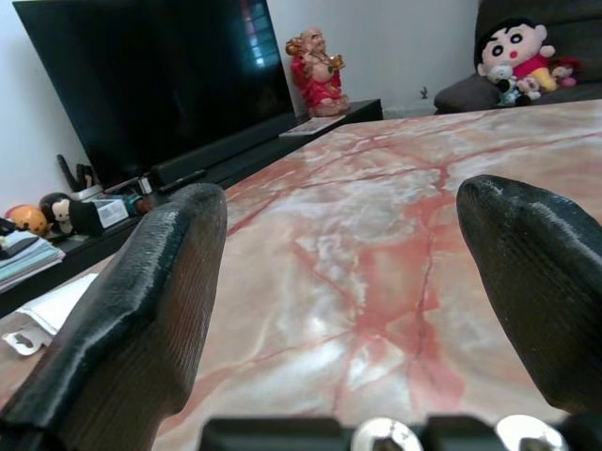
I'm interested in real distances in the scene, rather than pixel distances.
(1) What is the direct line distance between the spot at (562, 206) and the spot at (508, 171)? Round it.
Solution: Approximately 17 inches.
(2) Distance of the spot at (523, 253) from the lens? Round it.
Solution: Approximately 3 inches.
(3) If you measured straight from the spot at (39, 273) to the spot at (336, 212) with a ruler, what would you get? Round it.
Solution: Approximately 35 inches.
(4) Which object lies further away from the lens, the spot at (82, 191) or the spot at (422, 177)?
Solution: The spot at (82, 191).
